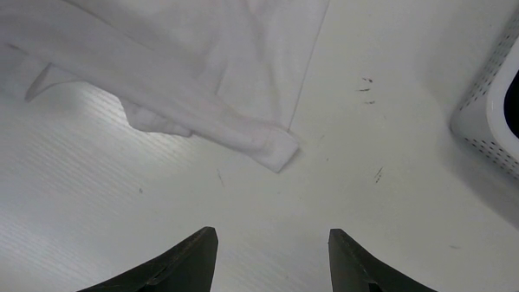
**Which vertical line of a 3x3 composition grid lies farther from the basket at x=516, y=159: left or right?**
left

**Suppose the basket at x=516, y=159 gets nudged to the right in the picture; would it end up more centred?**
no

